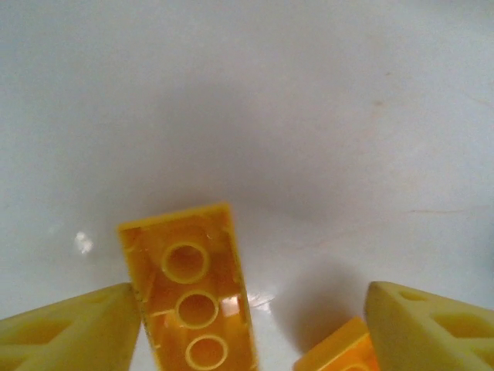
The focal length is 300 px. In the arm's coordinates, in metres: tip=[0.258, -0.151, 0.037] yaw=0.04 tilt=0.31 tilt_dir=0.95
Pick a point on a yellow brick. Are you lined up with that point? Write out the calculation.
Yellow brick: pixel (191, 297)
Spot straight below the gripper: (251, 295)
Offset right in the image: about -0.018 m
Offset up in the image: about 0.004 m
Image right, in the arm's axes = (cos(yaw), sin(yaw)) = (cos(0.04), sin(0.04)) = (0.999, 0.040)
Image up, in the arm's axes = (-sin(yaw), cos(yaw)) = (-0.040, 0.999)
Move = offset right * image right + offset up * image up = -0.018 * (0.999, 0.040) + 0.004 * (-0.040, 0.999) = (-0.018, 0.003) m
Target = tip + move = (0.258, -0.151) + (-0.018, 0.003) = (0.240, -0.148) m
Length of the move = sqrt((-0.018)^2 + 0.003^2) = 0.018 m
Lined up (within 0.02 m)? 0.018 < 0.02, so yes
